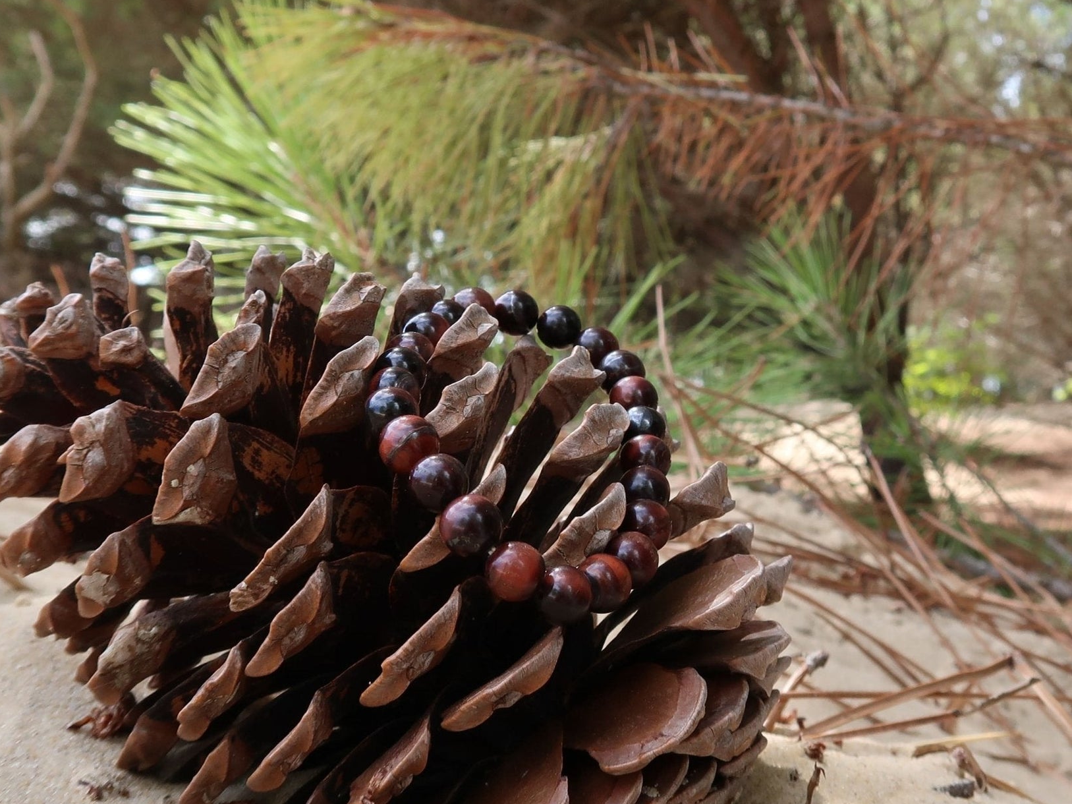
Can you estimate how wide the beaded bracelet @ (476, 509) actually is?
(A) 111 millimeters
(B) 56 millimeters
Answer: B
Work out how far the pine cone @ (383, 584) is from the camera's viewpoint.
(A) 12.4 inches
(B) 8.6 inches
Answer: B
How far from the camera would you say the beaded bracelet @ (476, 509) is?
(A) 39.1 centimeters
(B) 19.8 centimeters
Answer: B
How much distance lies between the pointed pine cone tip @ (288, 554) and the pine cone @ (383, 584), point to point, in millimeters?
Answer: 23 millimeters.
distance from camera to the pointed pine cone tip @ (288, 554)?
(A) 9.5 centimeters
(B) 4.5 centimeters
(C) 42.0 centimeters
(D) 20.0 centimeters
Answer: D
